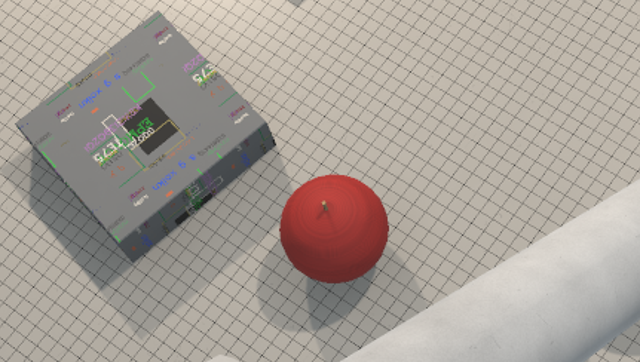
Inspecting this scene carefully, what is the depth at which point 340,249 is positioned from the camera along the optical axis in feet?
3.141

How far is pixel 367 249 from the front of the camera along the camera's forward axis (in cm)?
96.5

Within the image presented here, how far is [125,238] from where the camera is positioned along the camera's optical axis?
1010mm

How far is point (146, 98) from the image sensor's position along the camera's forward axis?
41.45 inches

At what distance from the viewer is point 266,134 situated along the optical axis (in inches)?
41.02

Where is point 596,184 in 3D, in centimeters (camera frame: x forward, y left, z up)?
(101.0, -19.1, -0.3)

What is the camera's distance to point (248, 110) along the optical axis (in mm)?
1035

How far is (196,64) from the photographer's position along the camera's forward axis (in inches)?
41.65

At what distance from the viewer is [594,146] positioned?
3.354ft

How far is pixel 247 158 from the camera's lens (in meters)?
1.047
